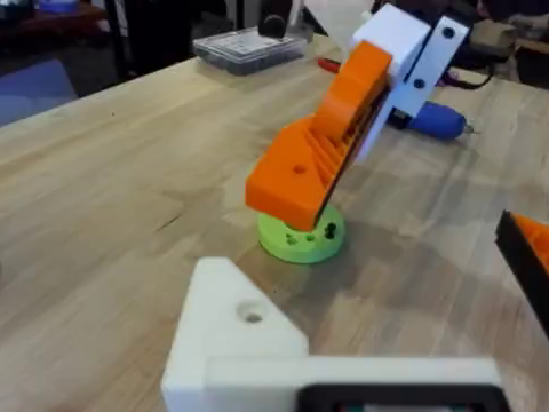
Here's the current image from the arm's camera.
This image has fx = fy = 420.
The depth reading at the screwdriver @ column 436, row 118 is 23.6 inches.
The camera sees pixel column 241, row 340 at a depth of 4.0 inches.
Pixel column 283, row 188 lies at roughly 8.1 inches from the camera.
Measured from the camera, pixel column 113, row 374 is 12.0 inches away.
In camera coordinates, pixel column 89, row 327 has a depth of 13.2 inches.
